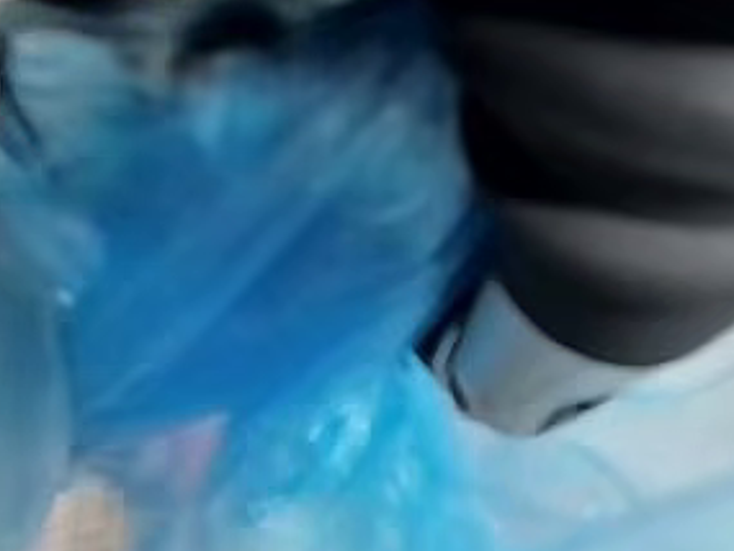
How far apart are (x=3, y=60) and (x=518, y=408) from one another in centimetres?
7.4

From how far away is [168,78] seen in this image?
0.282 ft

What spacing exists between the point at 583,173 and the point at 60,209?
0.069 meters

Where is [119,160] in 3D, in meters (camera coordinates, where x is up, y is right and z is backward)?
(0.014, -0.030, -0.093)

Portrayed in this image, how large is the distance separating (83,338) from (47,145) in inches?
1.11

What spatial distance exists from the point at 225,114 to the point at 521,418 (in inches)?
1.96

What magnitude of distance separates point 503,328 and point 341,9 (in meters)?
0.037

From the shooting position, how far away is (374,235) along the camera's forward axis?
0.290 feet

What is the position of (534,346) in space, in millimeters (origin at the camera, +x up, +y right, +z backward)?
(-7, 17, -80)

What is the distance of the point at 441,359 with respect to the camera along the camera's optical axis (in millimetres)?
98

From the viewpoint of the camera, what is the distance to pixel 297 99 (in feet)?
0.271

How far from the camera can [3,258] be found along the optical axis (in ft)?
0.341

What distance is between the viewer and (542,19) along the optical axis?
55mm

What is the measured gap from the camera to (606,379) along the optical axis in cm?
8.1

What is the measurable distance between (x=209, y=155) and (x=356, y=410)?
0.160 feet

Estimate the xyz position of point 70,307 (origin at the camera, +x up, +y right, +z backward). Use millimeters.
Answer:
(-5, -42, -109)

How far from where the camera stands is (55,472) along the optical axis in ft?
0.373

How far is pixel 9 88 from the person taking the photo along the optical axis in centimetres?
9.4
